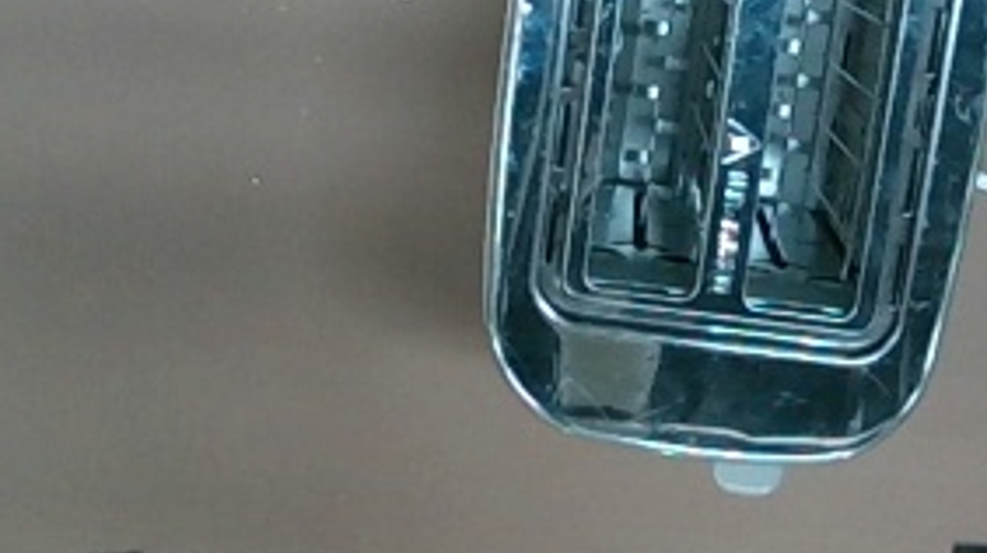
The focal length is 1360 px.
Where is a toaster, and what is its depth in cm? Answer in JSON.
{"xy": [757, 113], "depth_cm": 43.3}
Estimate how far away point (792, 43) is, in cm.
44.3
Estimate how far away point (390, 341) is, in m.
0.630
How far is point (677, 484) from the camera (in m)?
0.639
